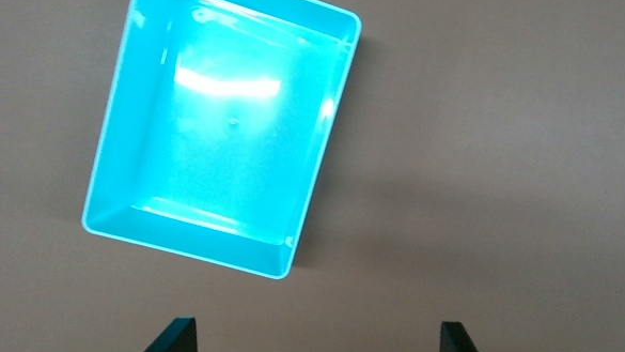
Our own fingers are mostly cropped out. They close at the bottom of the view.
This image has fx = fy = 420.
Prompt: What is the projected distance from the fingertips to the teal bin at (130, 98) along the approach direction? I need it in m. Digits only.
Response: 0.337

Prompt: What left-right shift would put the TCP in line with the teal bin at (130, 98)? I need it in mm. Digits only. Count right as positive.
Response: -244

